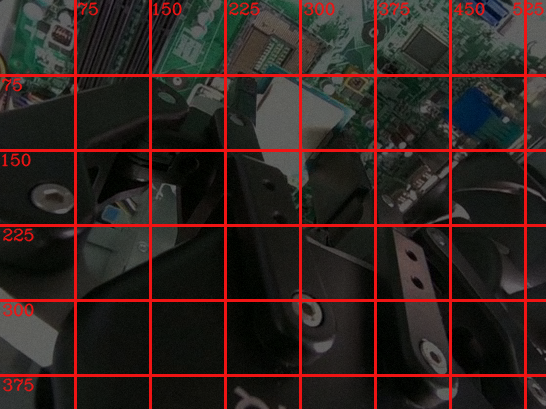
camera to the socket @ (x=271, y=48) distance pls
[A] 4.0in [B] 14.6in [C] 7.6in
C
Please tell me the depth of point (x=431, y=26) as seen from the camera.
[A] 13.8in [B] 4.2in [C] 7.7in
C
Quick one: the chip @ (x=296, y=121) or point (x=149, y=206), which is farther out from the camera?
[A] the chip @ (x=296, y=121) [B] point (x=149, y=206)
B
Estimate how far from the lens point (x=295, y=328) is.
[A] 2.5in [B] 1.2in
A
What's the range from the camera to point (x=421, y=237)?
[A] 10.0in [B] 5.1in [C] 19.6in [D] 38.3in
B
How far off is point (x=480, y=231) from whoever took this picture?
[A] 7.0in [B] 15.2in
A
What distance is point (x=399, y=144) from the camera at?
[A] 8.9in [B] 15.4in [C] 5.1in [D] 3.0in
A
